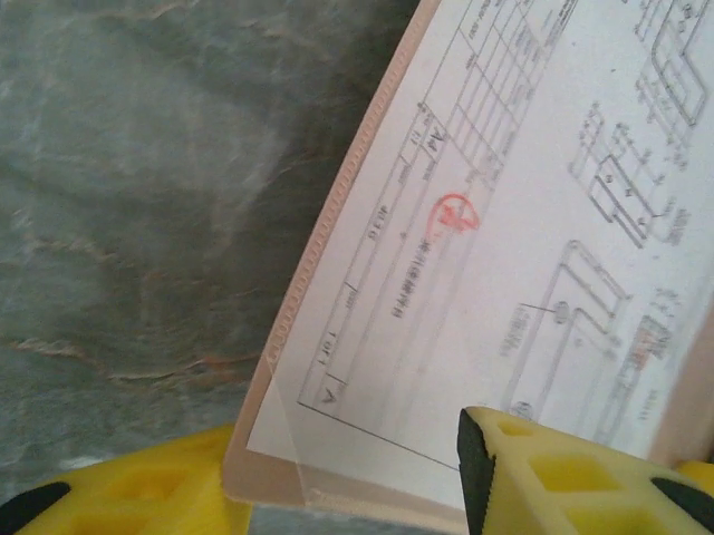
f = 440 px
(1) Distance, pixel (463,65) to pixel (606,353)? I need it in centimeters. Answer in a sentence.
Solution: In the real scene, pixel (463,65) and pixel (606,353) are separated by 13.3 centimetres, point to point.
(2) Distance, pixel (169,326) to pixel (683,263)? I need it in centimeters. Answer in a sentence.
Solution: In the real scene, pixel (169,326) and pixel (683,263) are separated by 22.6 centimetres, point to point.
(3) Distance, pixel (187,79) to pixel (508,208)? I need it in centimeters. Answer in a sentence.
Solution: In the real scene, pixel (187,79) and pixel (508,208) are separated by 10.3 centimetres, point to point.
